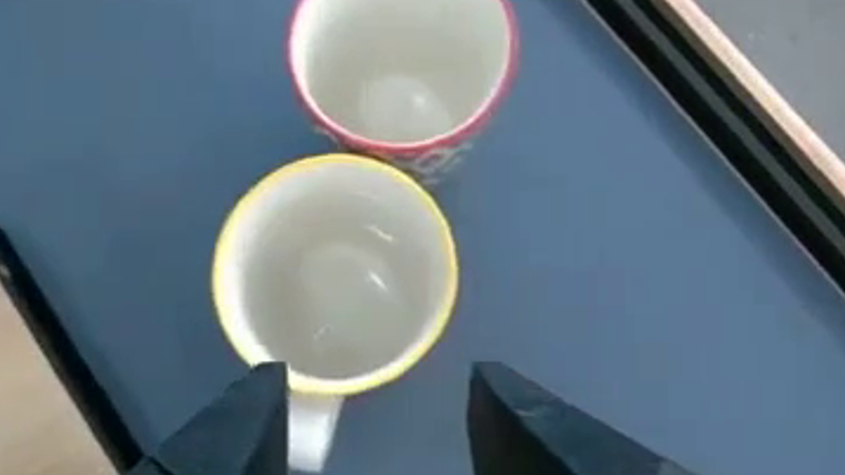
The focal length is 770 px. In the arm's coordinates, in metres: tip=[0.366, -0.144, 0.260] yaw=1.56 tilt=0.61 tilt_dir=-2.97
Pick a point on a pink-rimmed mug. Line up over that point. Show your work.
Pink-rimmed mug: pixel (397, 43)
Where the gripper would land: (416, 453)
Error right in the image ≈ -0.003 m
Error up in the image ≈ 0.150 m
Image right, in the arm's axes = (cos(yaw), sin(yaw)) = (cos(1.56), sin(1.56)) = (0.011, 1.000)
Image up, in the arm's axes = (-sin(yaw), cos(yaw)) = (-1.000, 0.011)
Move = error right × image right + error up × image up = -0.003 × (0.011, 1.000) + 0.150 × (-1.000, 0.011) = (-0.150, -0.001) m
Goal = tip + move = (0.366, -0.144) + (-0.150, -0.001) = (0.216, -0.145) m
Distance to move = √((-0.150)² + (-0.001)²) = 0.150 m
Lined up already (within 0.02 m)? 0.150 ≥ 0.02, so no
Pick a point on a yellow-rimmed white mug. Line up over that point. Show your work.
Yellow-rimmed white mug: pixel (333, 280)
Where the gripper would land: (416, 453)
Error right in the image ≈ -0.037 m
Error up in the image ≈ 0.079 m
Image right, in the arm's axes = (cos(yaw), sin(yaw)) = (cos(1.56), sin(1.56)) = (0.011, 1.000)
Image up, in the arm's axes = (-sin(yaw), cos(yaw)) = (-1.000, 0.011)
Move = error right × image right + error up × image up = -0.037 × (0.011, 1.000) + 0.079 × (-1.000, 0.011) = (-0.079, -0.036) m
Goal = tip + move = (0.366, -0.144) + (-0.079, -0.036) = (0.287, -0.180) m
Distance to move = √((-0.079)² + (-0.036)²) = 0.087 m
Lined up already (within 0.02 m)? 0.087 ≥ 0.02, so no
